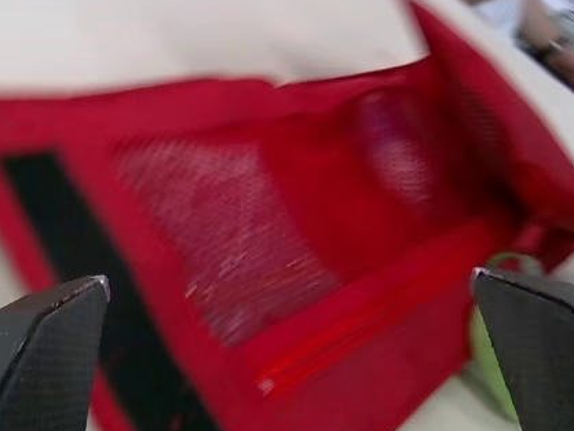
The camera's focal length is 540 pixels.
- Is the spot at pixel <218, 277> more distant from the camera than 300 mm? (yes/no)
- No.
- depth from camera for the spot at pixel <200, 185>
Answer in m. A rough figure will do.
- Around 0.22 m.
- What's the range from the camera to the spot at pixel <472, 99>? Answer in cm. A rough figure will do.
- Depth: 28 cm.
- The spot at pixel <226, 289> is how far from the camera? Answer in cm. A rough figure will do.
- 19 cm, roughly.
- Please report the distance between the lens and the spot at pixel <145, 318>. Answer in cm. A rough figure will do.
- Somewhere near 16 cm.
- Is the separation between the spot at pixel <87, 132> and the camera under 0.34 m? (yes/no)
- Yes.
